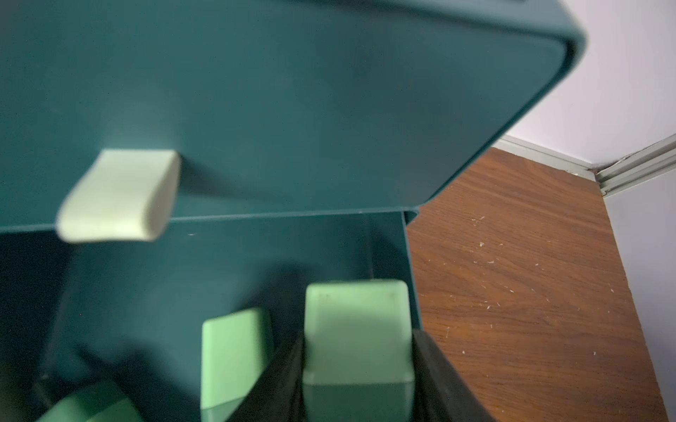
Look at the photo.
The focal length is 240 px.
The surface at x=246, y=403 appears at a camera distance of 62 mm.
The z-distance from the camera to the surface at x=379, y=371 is 75 mm.
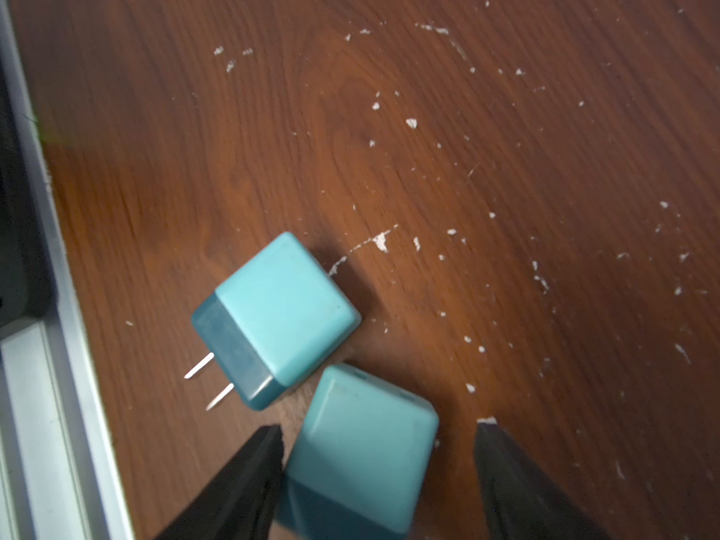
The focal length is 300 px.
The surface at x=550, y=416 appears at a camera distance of 112 mm.
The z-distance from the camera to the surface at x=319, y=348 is 101 mm.
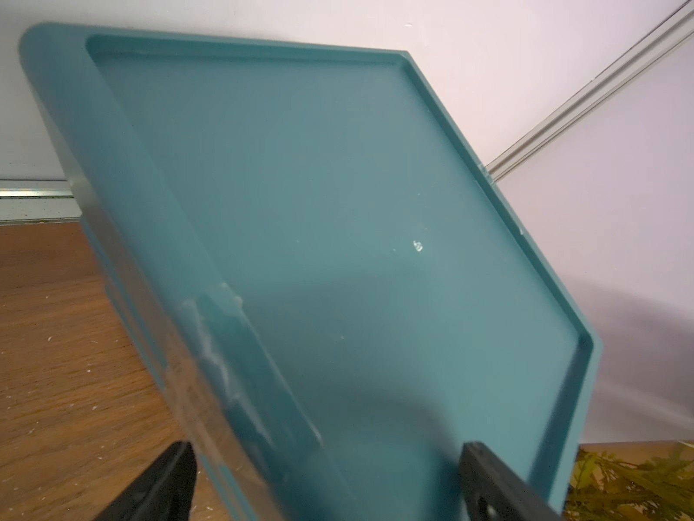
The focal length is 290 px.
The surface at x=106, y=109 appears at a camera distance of 77 mm.
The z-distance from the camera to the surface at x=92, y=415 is 210 mm.
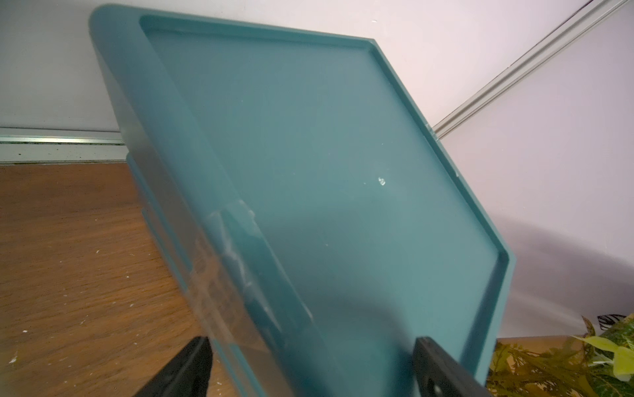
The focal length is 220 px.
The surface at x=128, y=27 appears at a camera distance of 78 mm.
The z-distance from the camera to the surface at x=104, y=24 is 76 mm.
